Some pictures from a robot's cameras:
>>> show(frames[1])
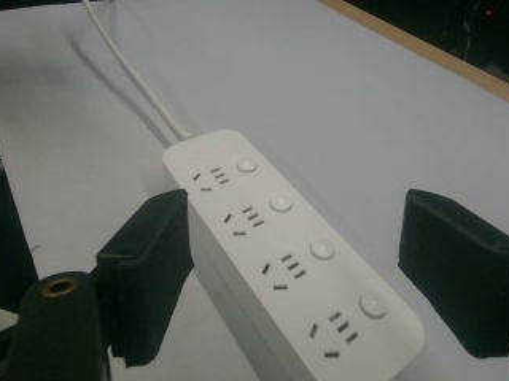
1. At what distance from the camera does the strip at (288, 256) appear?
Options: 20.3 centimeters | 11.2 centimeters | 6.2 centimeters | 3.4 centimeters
20.3 centimeters
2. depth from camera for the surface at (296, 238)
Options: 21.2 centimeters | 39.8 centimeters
21.2 centimeters
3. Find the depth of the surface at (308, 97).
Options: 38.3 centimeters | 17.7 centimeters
38.3 centimeters
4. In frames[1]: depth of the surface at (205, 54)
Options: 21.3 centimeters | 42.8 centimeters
42.8 centimeters
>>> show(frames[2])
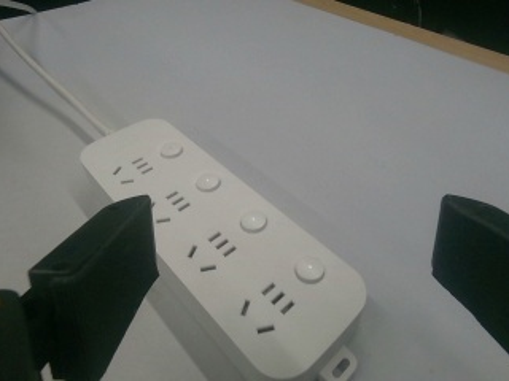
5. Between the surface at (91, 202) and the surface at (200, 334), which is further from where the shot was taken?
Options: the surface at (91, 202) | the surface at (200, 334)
the surface at (91, 202)
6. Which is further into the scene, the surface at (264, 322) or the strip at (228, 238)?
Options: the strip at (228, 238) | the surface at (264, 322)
the strip at (228, 238)
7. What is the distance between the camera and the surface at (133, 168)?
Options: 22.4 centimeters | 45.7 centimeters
22.4 centimeters
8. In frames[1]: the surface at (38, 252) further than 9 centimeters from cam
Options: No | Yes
Yes
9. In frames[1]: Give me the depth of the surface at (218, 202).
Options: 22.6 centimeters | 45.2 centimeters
22.6 centimeters
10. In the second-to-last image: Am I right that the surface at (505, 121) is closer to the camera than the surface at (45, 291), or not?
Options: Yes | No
No
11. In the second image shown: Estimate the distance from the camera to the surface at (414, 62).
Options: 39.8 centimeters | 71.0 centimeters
39.8 centimeters
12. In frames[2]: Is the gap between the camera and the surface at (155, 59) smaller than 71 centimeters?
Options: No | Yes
Yes
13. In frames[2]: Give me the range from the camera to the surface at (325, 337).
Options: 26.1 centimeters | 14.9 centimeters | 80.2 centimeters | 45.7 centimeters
14.9 centimeters
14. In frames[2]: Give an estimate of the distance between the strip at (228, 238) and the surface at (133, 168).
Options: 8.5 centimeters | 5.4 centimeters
8.5 centimeters
